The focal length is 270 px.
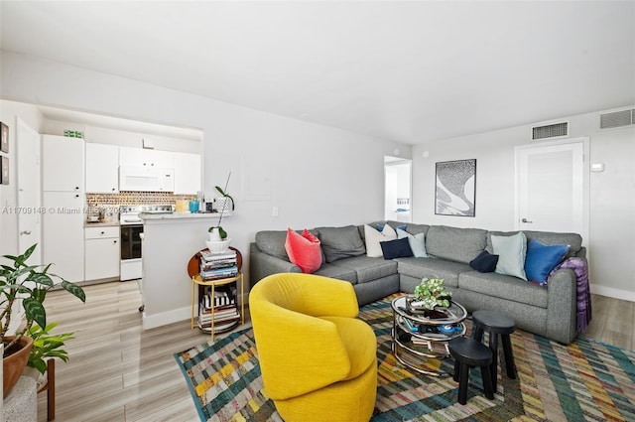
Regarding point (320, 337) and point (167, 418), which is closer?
point (320, 337)

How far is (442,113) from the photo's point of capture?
3.75 m

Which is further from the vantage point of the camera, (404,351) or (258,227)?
(258,227)

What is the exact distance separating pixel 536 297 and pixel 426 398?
165 centimetres

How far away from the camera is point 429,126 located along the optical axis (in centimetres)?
439

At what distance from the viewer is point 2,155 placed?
7.68 feet

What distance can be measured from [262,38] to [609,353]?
12.4ft

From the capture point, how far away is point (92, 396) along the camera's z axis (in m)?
1.82

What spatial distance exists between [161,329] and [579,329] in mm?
4021

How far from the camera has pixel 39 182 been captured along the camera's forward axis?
376 centimetres

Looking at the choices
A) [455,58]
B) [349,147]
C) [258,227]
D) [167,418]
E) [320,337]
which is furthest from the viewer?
[349,147]

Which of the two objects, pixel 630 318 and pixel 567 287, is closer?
pixel 567 287

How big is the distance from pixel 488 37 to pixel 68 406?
3778 millimetres

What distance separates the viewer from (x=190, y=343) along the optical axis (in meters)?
2.52

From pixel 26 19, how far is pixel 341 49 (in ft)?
7.14

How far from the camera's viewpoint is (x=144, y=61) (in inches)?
93.2

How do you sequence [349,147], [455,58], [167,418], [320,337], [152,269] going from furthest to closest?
[349,147], [152,269], [455,58], [167,418], [320,337]

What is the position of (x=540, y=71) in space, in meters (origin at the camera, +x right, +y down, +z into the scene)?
(2.06, -1.28, 2.53)

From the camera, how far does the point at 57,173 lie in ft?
13.1

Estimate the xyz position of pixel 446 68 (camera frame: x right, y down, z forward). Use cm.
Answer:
(116, -128, 245)

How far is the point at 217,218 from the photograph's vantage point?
3.22 metres

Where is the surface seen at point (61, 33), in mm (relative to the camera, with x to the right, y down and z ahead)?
(-1866, -1292, 1989)

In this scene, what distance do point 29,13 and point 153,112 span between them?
42.9 inches
